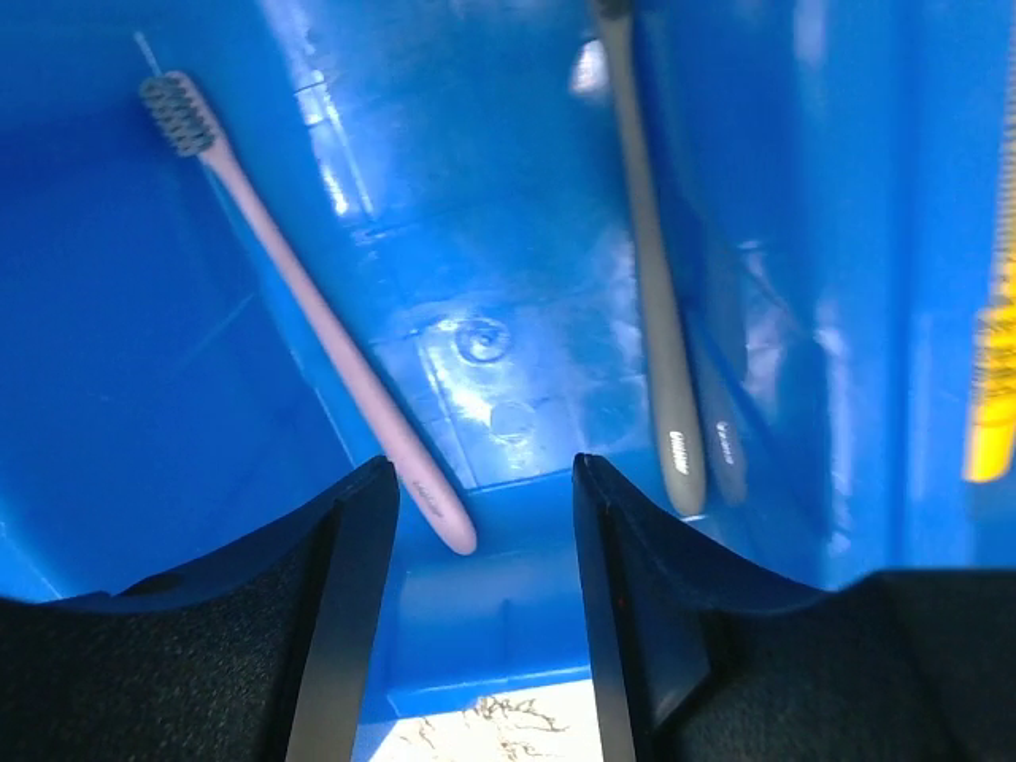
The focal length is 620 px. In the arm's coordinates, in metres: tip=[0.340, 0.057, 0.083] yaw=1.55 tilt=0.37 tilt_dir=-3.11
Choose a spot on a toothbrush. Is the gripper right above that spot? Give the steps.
Toothbrush: at (170, 96)
Spot straight below the gripper: (494, 351)
Gap right in the image ≈ -0.082 m
Gap up in the image ≈ 0.077 m
Image right, in the arm's axes = (cos(yaw), sin(yaw)) = (cos(1.55), sin(1.55)) = (0.021, 1.000)
Image up, in the arm's axes = (-sin(yaw), cos(yaw)) = (-1.000, 0.021)
Move = gap right · image right + gap up · image up = -0.082 · (0.021, 1.000) + 0.077 · (-1.000, 0.021) = (-0.079, -0.080) m
Goal = tip + move = (0.340, 0.057) + (-0.079, -0.080) = (0.261, -0.023) m
Length of the move = √((-0.079)² + (-0.080)²) = 0.112 m
Lined up (within 0.02 m)? 0.112 ≥ 0.02, so no
